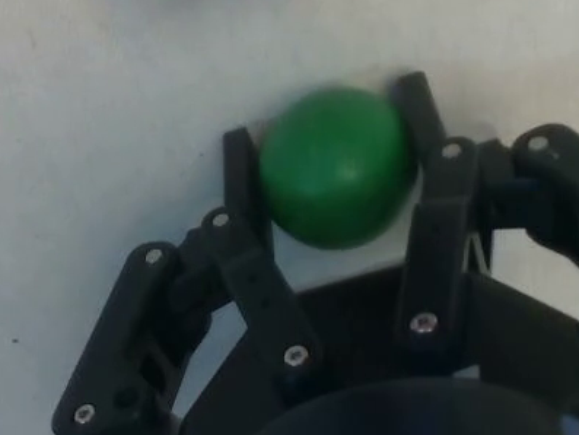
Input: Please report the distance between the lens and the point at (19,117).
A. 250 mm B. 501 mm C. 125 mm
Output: A. 250 mm
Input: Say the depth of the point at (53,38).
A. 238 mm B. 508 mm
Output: A. 238 mm
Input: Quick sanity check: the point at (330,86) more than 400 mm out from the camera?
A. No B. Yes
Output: A. No
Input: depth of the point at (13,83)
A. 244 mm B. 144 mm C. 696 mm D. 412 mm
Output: A. 244 mm
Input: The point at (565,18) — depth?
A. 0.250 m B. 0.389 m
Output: A. 0.250 m
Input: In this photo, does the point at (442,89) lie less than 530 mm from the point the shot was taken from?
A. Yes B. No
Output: A. Yes
